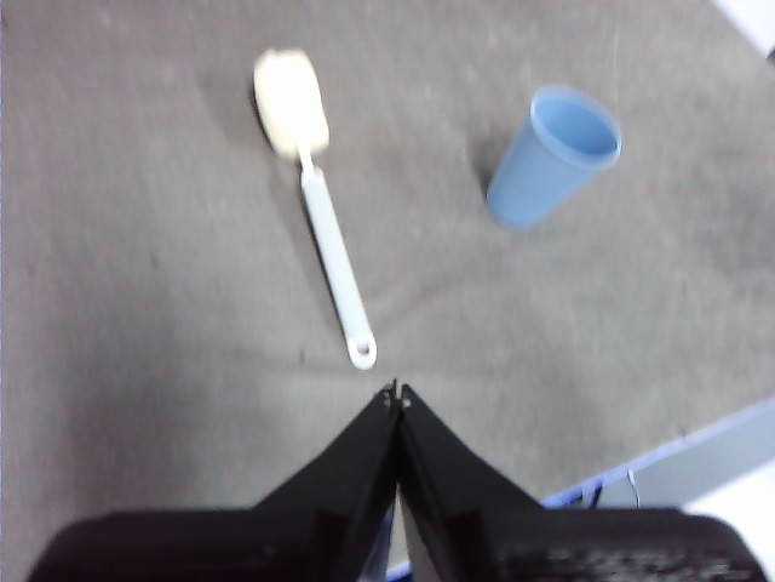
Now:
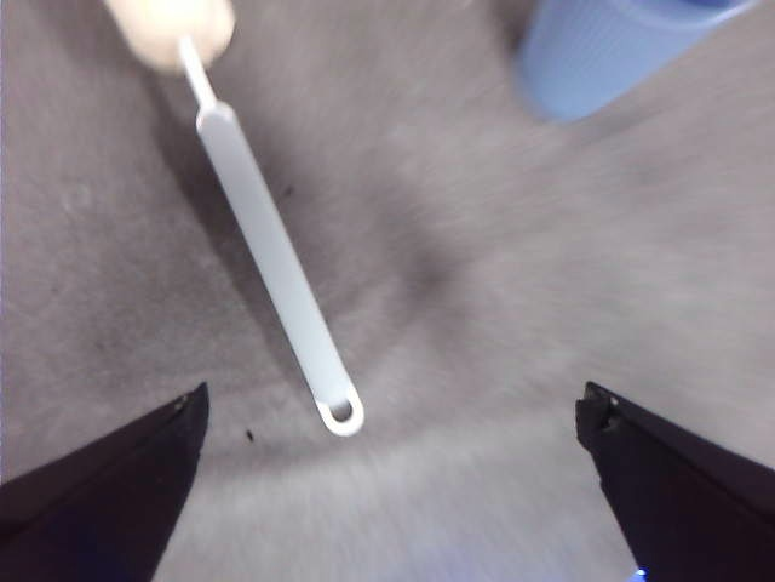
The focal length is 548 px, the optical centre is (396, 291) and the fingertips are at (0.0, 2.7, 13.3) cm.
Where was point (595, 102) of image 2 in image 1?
[533, 215]
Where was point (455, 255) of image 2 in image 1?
[440, 281]
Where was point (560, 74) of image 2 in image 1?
[513, 194]
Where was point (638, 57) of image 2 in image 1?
[558, 183]
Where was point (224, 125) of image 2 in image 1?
[318, 185]
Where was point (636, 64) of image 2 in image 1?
[557, 188]
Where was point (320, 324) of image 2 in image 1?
[357, 299]
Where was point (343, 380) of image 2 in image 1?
[366, 331]
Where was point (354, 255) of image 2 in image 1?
[379, 270]
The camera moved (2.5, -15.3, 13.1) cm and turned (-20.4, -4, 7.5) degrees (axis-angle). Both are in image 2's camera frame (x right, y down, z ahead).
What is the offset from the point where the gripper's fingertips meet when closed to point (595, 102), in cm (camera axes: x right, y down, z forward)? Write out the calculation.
In image 1: (533, 215)
Lens distortion: small
Corrected for the turn = (533, 215) rotated by (20.4, 4, -7.5) degrees = (569, -32)
Disparity in y = -32 - 102 = -134 px
Pixels from centre = -32 - 291 = -323 px
Depth = (focal length * move down - pixels from centre * move ahead) / disparity = (548 * (-15.3) - (-323) * 13.1) / (-134) = (-8384.4 - (-4231.3)) / (-134) = -4153.1 / (-134) = 31.0 cm
Right of the camera ~ 11.1 cm
Down from the camera ~ -10.6 cm
Offset = (right, down, depth) - fingertips = (11.1, -10.6, 31.0) - (0.0, 2.7, 13.3) = (11.1, -13.3, 17.7) cm
Between the fingers? no
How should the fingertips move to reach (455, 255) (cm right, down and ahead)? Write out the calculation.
In image 1: (440, 281)
Lens distortion: small
Corrected for the turn = (440, 281) rotated by (20.4, 4, -7.5) degrees = (469, 66)
Disparity in y = 66 - 255 = -189 px
Pixels from centre = 66 - 291 = -225 px
Depth = (focal length * move down - pixels from centre * move ahead) / disparity = (548 * (-15.3) - (-225) * 13.1) / (-189) = (-8384.4 - (-2947.5)) / (-189) = -5436.9 / (-189) = 28.8 cm
Right of the camera = (x - centre x) * depth / focal length = (455 - 396) * 28.8 / 548 = 3.1 cm
Down from the camera = (y - centre y) * depth / focal length = (255 - 291) * 28.8 / 548 = -1.9 cm
Offset = (right, down, depth) - fingertips = (3.1, -1.9, 28.8) - (0.0, 2.7, 13.3) = (3.1, -4.6, 15.5) cm
Between the fingers? no
